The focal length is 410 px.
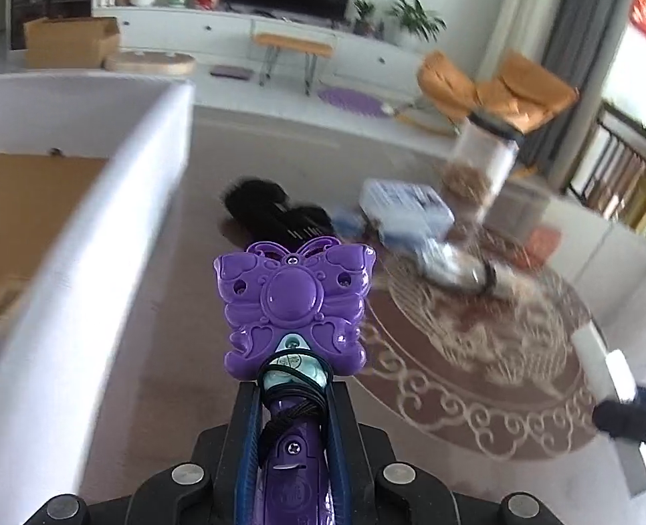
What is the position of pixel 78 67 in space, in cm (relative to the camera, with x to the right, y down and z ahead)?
(-161.5, -136.6, 220.9)

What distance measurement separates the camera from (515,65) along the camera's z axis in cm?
216.5

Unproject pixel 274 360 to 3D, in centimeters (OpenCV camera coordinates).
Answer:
(-1.4, 2.9, 11.9)

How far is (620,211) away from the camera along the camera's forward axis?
6.571 ft

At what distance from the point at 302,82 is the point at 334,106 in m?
0.43

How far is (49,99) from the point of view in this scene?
0.35m

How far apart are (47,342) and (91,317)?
57 millimetres

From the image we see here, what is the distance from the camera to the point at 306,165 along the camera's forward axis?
506 mm

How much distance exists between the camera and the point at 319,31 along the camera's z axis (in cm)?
249.2

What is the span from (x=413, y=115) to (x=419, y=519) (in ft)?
8.11

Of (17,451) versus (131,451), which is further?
(131,451)

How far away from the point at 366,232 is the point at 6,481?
0.37 meters

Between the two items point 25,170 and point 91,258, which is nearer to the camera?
point 91,258

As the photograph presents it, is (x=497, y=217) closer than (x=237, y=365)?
No

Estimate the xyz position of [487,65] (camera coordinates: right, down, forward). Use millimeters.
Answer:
(1216, -1433, 2578)

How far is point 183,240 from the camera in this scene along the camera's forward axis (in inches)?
13.47

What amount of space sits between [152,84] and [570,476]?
51.8 centimetres

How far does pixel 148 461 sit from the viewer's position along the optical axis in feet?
0.63

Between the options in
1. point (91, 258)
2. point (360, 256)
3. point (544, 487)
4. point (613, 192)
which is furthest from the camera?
point (613, 192)

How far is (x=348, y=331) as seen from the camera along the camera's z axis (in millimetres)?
129

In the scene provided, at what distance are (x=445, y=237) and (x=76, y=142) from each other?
43.6 cm

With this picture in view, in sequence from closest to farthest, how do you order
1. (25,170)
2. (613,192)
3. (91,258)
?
(91,258) → (25,170) → (613,192)

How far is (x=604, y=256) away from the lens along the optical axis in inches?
22.67
